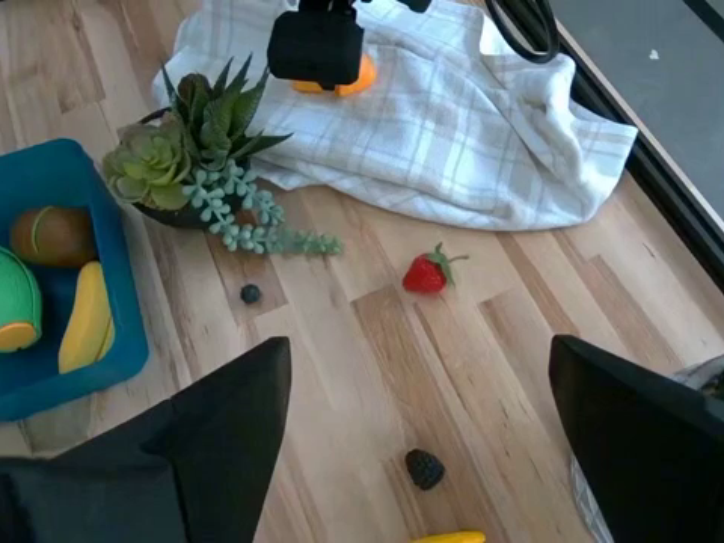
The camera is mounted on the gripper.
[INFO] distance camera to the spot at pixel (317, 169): 41.6 cm
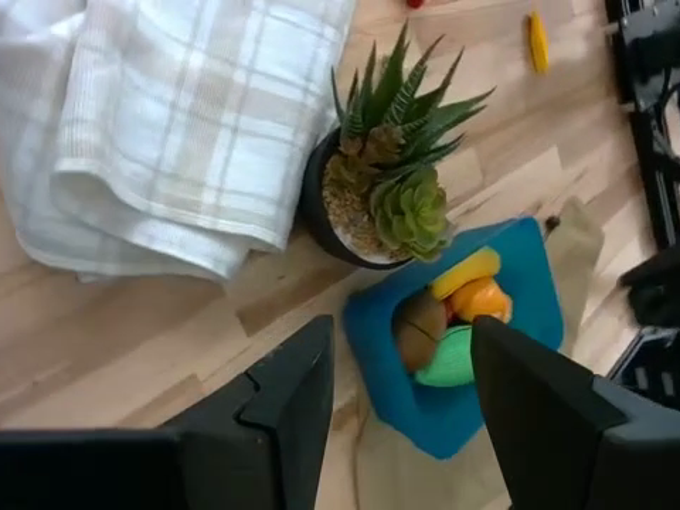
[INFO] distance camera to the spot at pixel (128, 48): 24.2 cm
